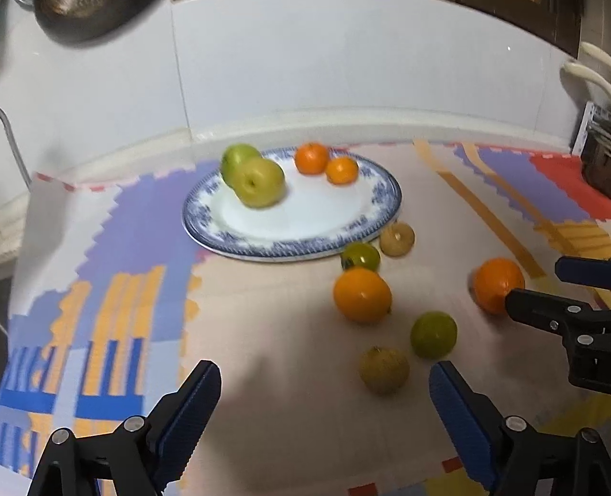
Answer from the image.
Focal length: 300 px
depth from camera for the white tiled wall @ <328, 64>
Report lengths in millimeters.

Around 329 mm.

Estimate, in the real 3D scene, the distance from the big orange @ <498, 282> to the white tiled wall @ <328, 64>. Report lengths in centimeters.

Somewhere around 32.5 cm.

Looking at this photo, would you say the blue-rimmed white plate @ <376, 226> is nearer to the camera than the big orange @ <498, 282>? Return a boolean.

False

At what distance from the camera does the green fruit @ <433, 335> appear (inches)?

The depth is 5.8 in.

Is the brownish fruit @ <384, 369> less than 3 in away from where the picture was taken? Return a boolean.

False

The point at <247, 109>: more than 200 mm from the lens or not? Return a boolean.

True

